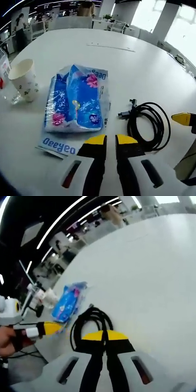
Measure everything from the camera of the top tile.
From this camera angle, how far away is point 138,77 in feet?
0.903

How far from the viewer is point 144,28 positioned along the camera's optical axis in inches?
89.57

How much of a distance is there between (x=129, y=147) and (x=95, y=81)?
16.1 cm

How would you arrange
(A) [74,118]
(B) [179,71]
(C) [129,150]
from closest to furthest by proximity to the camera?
(C) [129,150]
(A) [74,118]
(B) [179,71]

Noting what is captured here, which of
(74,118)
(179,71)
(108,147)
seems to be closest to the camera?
(74,118)

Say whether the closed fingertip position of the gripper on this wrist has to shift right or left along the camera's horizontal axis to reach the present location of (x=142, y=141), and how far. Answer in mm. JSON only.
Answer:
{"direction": "right", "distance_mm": 66}

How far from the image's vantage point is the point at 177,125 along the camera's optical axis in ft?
0.575

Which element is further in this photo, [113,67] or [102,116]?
[113,67]

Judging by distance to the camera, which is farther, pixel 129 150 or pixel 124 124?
pixel 124 124

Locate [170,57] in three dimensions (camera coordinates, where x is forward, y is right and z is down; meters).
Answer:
(0.762, 0.955, -0.559)

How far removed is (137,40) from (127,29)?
2.618 m

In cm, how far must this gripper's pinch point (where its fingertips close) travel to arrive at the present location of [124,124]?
5.8

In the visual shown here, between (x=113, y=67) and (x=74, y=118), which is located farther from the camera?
(x=113, y=67)

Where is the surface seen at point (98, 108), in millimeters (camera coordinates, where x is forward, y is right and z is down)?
(166, 0, 21)

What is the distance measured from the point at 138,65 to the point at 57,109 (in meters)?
0.354

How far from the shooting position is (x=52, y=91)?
0.541 feet

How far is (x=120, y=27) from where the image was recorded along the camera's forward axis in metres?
2.345

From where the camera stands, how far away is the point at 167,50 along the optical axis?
5.058 ft

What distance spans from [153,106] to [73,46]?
16.96 inches

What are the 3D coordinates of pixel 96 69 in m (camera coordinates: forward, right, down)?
(0.211, -0.005, -0.071)

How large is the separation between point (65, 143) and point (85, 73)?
152 mm

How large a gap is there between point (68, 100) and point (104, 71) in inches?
4.93

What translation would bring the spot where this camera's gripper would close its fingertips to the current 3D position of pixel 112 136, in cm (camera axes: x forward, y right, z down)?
(2.6, 1.0, 2.4)

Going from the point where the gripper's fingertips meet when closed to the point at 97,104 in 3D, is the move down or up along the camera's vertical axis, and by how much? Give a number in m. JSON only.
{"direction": "up", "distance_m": 0.036}

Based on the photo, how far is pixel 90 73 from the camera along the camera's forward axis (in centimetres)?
19.9

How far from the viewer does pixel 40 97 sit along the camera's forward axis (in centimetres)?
17.6

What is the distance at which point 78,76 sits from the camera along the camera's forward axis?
0.187 m
